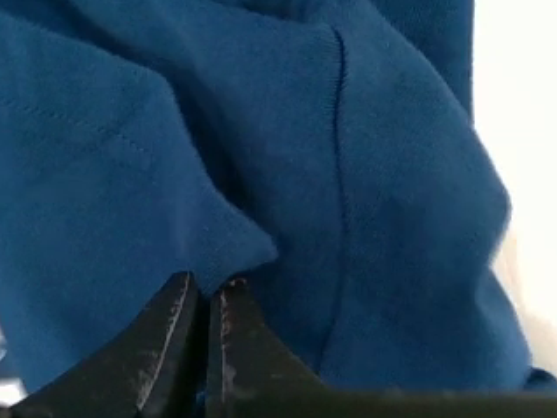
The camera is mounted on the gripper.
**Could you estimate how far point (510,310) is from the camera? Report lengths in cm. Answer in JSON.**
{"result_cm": 15.5}

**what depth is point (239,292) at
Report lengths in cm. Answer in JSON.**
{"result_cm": 13.0}

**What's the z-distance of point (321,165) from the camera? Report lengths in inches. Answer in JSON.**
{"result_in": 5.6}

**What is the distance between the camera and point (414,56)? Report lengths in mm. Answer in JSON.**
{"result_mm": 138}

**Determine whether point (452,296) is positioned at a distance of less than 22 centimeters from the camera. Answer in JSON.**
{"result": true}

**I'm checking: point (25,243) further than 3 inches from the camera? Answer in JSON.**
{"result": true}

